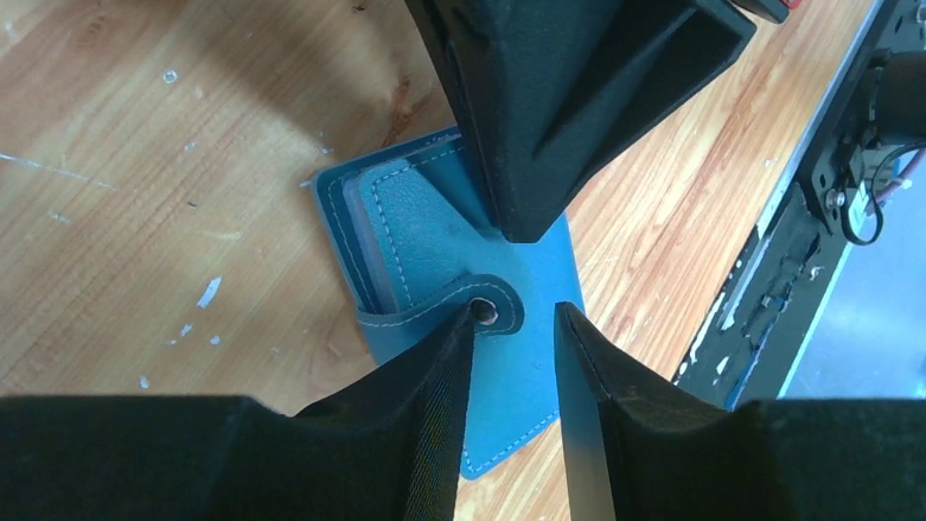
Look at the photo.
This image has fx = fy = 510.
<question>Where does the card holder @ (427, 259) sit laterally compared with the fingertips? I need it in inches. No need to be exact.</question>
<answer>1 left</answer>
<question>What distance separates the card holder from the camera? I need it in inches. No need to be exact.</question>
<answer>6</answer>
